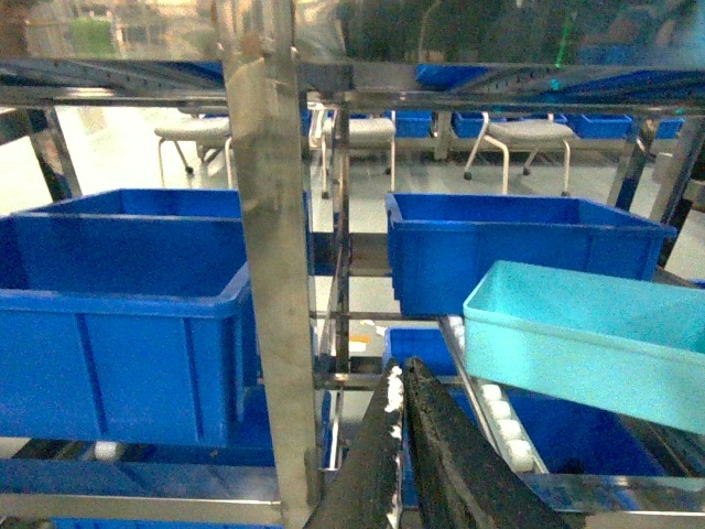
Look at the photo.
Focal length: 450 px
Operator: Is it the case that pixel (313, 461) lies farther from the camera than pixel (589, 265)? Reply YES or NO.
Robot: NO.
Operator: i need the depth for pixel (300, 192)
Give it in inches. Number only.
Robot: 10.2
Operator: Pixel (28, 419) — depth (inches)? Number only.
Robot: 17.8
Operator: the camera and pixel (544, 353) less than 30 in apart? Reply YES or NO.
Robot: YES.
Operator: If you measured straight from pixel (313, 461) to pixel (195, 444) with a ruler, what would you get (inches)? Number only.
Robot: 6.1
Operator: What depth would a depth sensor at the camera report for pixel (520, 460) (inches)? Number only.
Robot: 18.3
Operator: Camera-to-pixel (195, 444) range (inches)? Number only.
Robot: 18.2
